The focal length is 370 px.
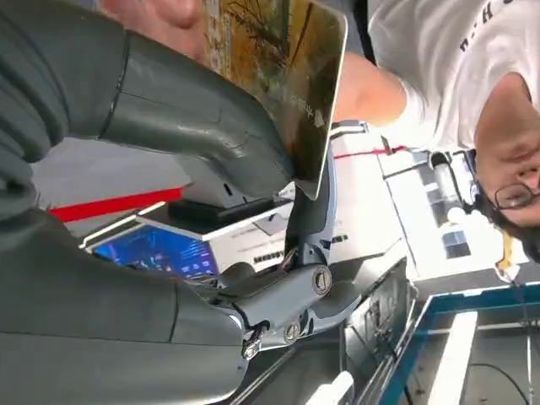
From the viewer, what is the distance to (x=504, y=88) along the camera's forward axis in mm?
707

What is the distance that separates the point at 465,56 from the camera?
70.7 centimetres

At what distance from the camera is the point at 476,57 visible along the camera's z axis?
706 mm

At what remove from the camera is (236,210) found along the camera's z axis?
1197 mm

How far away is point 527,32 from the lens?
0.682 m

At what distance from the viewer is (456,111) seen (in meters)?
0.746

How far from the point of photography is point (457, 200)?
1742mm

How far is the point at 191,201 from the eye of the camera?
1273 millimetres

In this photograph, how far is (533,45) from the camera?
68.9 centimetres
